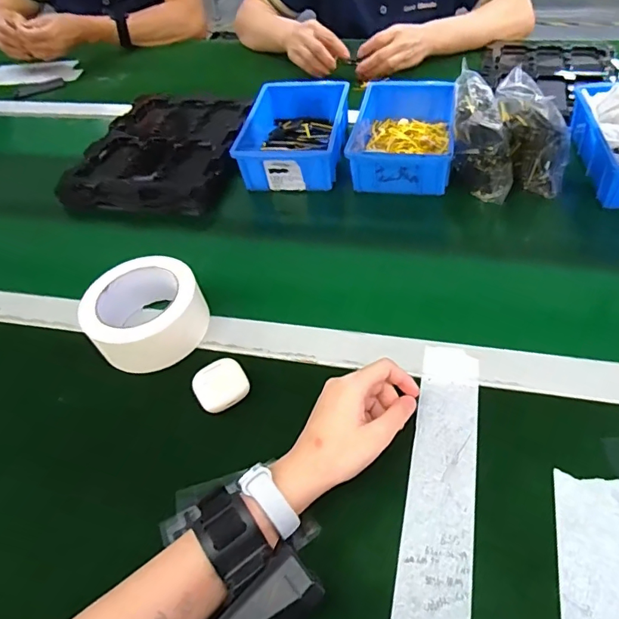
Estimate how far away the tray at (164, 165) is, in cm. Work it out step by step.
Edges: (62, 173), (228, 182)
Real size ≈ 26.0 cm
Size in the image = √((228 − 62)² + (182 − 173)²) = 166 px
Focal length ≈ 470 px
Distance from the camera = focal length × real size / size in the image = 470 × 26.0 / 166 = 73.6 cm
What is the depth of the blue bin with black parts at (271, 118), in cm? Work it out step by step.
Edges: (231, 146), (344, 146)
Real size ≈ 16.8 cm
Size in the image = 344 − 231 = 113 px
Distance from the camera = focal length × real size / size in the image = 470 × 16.8 / 113 = 69.9 cm
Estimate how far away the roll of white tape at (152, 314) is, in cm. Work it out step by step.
Edges: (77, 314), (210, 314)
Real size ≈ 13.6 cm
Size in the image = 210 − 77 = 133 px
Distance from the camera = focal length × real size / size in the image = 470 × 13.6 / 133 = 48.1 cm
